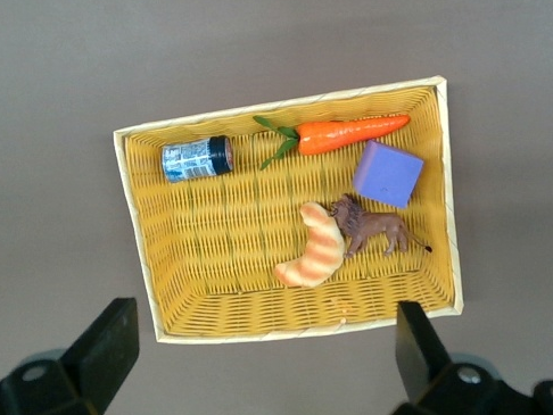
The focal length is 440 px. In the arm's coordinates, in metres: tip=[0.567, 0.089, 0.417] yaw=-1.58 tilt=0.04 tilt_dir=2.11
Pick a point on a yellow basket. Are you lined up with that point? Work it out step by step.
Yellow basket: pixel (213, 234)
Spot straight below the gripper: (300, 153)
Gap right in the picture ≈ -0.120 m
Gap up in the picture ≈ -0.112 m
Picture right, in the arm's axes = (cos(yaw), sin(yaw)) = (cos(-1.58), sin(-1.58)) = (-0.009, -1.000)
Picture up, in the arm's axes = (-sin(yaw), cos(yaw)) = (1.000, -0.009)
Move = gap right · picture right + gap up · picture up = -0.120 · (-0.009, -1.000) + (-0.112) · (1.000, -0.009) = (-0.111, 0.121) m
Goal = tip + move = (0.567, 0.089) + (-0.111, 0.121) = (0.456, 0.210) m
Length of the move = √((-0.111)² + 0.121²) = 0.164 m
Lined up (within 0.02 m)? 0.164 ≥ 0.02, so no
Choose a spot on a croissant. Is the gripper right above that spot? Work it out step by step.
Croissant: pixel (322, 257)
Spot straight below the gripper: (300, 153)
Gap right in the picture ≈ 0.027 m
Gap up in the picture ≈ -0.130 m
Picture right, in the arm's axes = (cos(yaw), sin(yaw)) = (cos(-1.58), sin(-1.58)) = (-0.009, -1.000)
Picture up, in the arm's axes = (-sin(yaw), cos(yaw)) = (1.000, -0.009)
Move = gap right · picture right + gap up · picture up = 0.027 · (-0.009, -1.000) + (-0.130) · (1.000, -0.009) = (-0.130, -0.026) m
Goal = tip + move = (0.567, 0.089) + (-0.130, -0.026) = (0.437, 0.063) m
Length of the move = √((-0.130)² + (-0.026)²) = 0.133 m
Lined up (within 0.02 m)? 0.133 ≥ 0.02, so no
